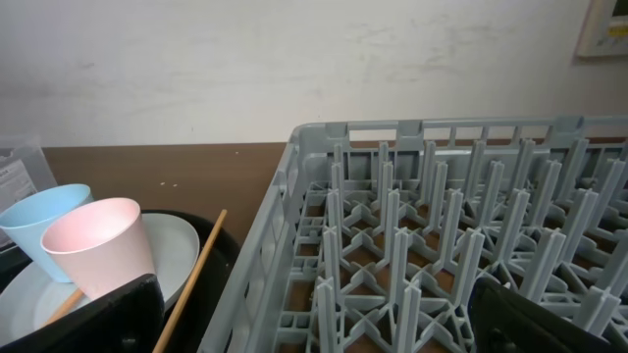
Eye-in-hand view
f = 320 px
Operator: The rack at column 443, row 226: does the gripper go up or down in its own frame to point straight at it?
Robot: You'd move down.
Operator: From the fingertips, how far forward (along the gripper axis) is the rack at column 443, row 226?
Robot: 7.3 in forward.
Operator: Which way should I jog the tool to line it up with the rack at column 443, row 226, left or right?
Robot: Confirmed: right.
